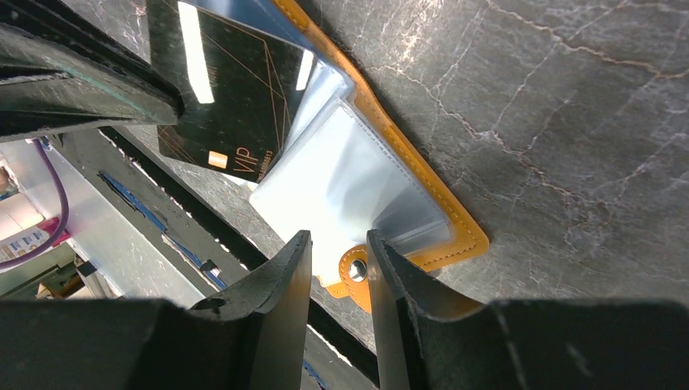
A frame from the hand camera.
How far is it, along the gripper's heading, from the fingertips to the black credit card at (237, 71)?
Around 3.5 centimetres.
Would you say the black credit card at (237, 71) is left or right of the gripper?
Left.
